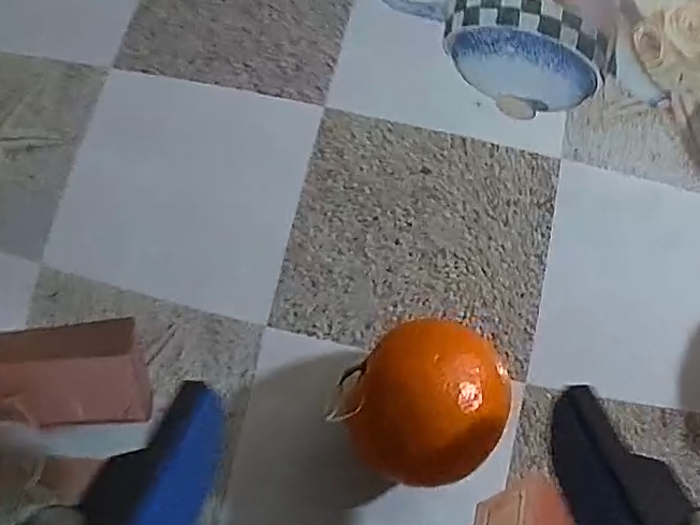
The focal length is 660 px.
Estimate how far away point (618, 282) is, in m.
0.169
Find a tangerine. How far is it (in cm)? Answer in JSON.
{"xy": [431, 400], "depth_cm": 12.7}
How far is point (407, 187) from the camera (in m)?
0.176
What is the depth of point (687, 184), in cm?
17.7
